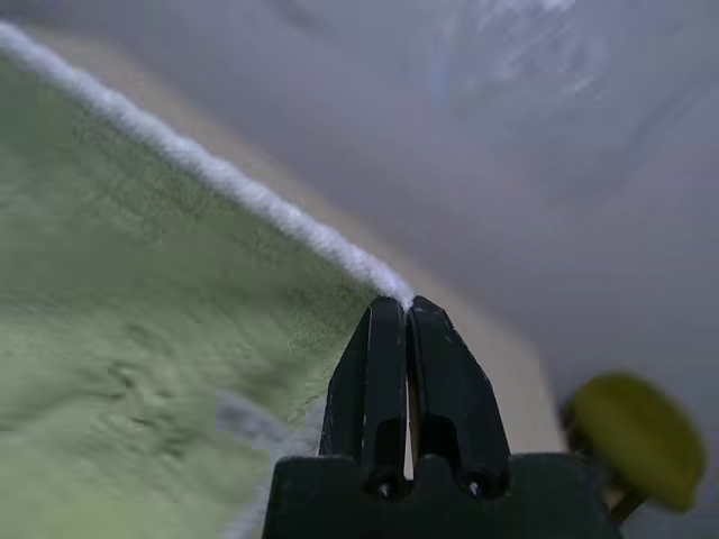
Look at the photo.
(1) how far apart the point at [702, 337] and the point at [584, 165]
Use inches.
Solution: The vector from the point at [702, 337] to the point at [584, 165] has a length of 21.3 in.
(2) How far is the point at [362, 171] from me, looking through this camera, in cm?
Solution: The point at [362, 171] is at a depth of 122.2 cm.
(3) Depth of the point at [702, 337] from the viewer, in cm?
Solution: The point at [702, 337] appears at a camera distance of 112.4 cm.
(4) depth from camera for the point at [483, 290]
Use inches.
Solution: The depth of the point at [483, 290] is 49.1 in.
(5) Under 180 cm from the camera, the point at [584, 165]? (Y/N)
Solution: Y
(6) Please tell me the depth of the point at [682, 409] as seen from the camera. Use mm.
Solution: The camera is separated from the point at [682, 409] by 1204 mm.
